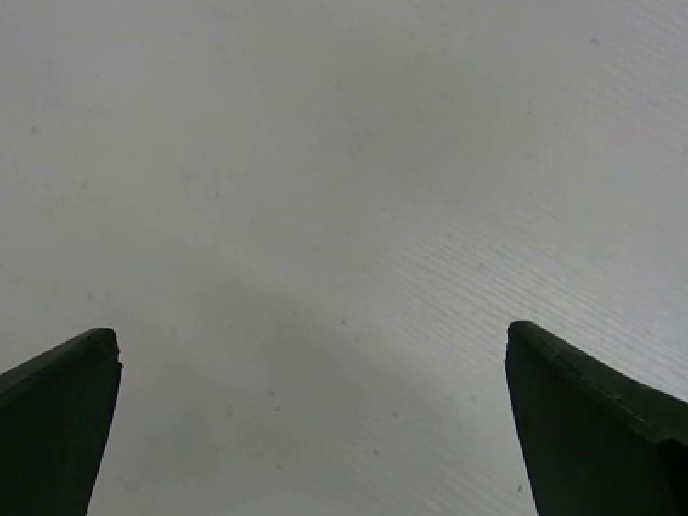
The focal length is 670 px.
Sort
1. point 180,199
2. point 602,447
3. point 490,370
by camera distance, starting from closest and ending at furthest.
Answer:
1. point 602,447
2. point 490,370
3. point 180,199

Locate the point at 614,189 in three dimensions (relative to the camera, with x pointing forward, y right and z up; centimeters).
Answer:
(28.8, 11.6, 3.0)

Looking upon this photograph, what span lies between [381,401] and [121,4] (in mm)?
223

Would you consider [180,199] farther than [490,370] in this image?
Yes

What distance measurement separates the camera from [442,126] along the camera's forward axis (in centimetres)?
29.8

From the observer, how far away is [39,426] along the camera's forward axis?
4.25 inches

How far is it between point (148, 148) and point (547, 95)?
18.2cm

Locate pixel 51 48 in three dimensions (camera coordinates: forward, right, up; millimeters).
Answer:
(320, -141, 102)

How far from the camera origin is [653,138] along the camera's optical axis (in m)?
0.289

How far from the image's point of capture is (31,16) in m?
0.323

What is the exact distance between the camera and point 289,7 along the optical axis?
12.28 inches

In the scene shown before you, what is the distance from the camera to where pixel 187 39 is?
31.4 centimetres

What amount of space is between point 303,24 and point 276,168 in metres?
0.070

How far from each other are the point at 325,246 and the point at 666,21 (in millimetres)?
181

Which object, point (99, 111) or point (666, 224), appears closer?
point (666, 224)

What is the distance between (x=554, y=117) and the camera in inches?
11.58

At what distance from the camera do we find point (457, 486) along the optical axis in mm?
278

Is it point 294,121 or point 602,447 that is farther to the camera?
point 294,121

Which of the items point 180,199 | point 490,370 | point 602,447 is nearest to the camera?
point 602,447

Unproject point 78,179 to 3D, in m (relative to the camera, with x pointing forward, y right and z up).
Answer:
(0.310, -0.123, 0.037)

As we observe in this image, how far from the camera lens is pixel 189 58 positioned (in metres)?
0.313

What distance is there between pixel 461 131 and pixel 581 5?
0.260 ft

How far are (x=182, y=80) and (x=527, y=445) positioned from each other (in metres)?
0.242
